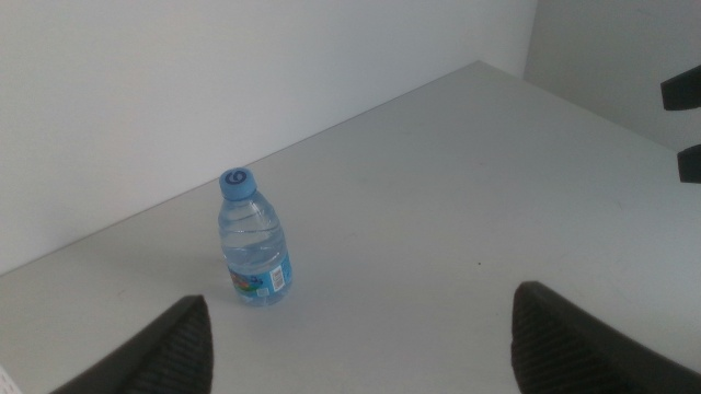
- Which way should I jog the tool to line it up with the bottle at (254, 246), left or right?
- left
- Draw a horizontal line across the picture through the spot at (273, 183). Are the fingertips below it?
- yes
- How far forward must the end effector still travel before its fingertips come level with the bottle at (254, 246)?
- approx. 339 millimeters
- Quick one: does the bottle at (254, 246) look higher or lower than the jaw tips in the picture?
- higher
